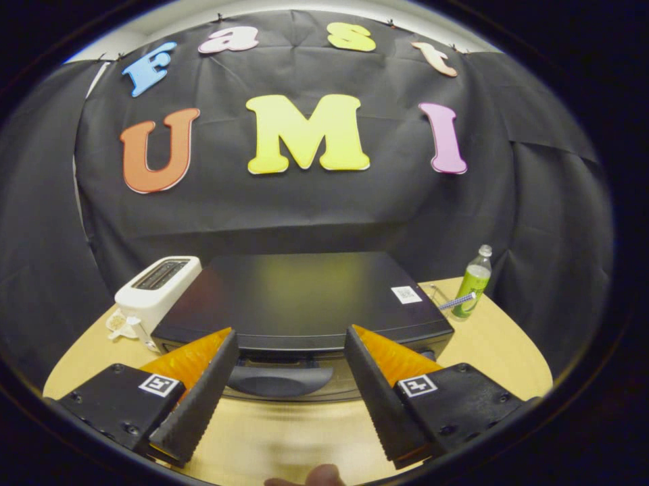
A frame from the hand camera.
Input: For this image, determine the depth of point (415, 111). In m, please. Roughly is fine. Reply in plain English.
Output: The depth is 0.57 m.
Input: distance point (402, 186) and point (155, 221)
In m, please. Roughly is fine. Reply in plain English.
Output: 0.76 m or so.
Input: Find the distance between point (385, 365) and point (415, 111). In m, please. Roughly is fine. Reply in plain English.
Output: Just about 0.82 m.
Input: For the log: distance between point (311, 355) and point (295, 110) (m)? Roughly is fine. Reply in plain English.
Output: It comes to 0.66 m.
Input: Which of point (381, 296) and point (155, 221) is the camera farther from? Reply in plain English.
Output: Point (155, 221), it's more distant.
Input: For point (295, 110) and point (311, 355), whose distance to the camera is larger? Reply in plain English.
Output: It would be point (295, 110).
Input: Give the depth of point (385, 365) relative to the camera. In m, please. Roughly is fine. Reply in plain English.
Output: The camera is 0.09 m from point (385, 365).
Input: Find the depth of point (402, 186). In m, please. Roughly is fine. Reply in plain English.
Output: About 0.61 m from the camera.
